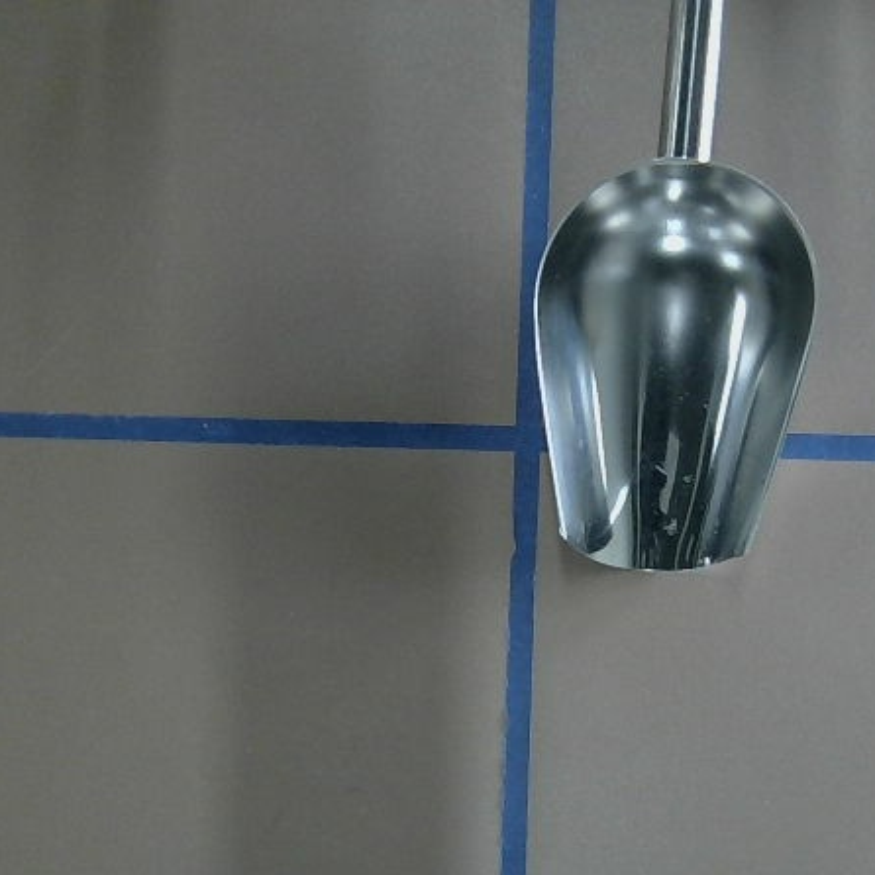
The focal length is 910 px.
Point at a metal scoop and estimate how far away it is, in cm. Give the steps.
Location: (675, 371)
Edge pixels: (538, 285), (815, 285)
Size in the image = 815 − 538 = 277 px
True size ≈ 9.5 cm
Distance = focal length × true size ÷ size in the image = 910 × 9.5 ÷ 277 = 31.2 cm
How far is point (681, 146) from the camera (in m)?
0.307
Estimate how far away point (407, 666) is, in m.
0.354
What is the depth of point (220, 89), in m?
0.359
